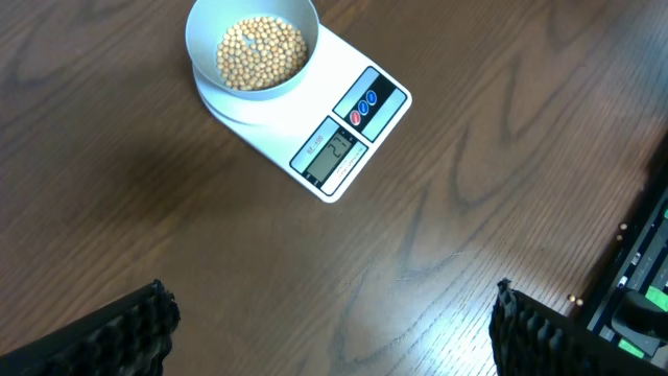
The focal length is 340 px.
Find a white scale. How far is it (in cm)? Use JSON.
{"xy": [318, 128], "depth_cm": 35.4}
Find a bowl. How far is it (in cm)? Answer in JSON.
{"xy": [216, 22], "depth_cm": 33.0}
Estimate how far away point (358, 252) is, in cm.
35.6
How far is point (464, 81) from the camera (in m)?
0.395
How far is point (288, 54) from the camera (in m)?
0.338
